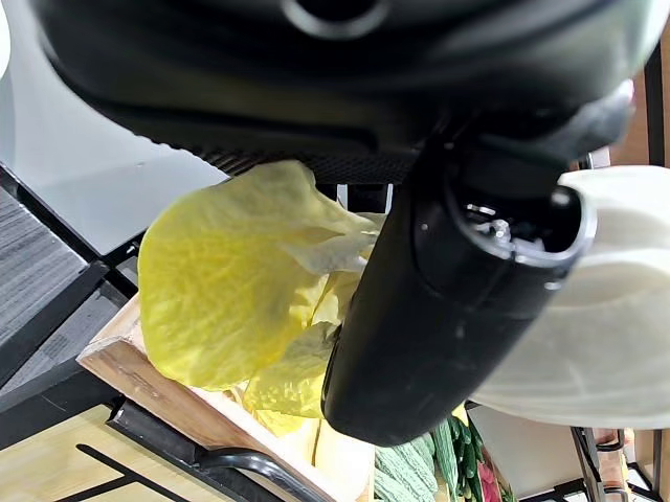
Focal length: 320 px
1. Depth ordering question: the point at (446, 39) in front of the point at (65, 447) relative to the camera? True or false?
True
2. What's the depth to the point at (109, 365)?
Around 23.5 cm
3. Give the depth of the point at (601, 413) relative to the camera.
Around 8.4 cm
4. Check the photo: how much farther is the point at (225, 242) than the point at (468, 49)?
Around 4.9 cm
5. does the point at (597, 242) exceed 20 cm in distance from the camera
True or false?
False
6. How far is the point at (597, 242) away from the point at (225, 242)?
Around 9.3 cm
7. how far between the point at (109, 365) and the point at (65, 447)
Around 16.8 cm
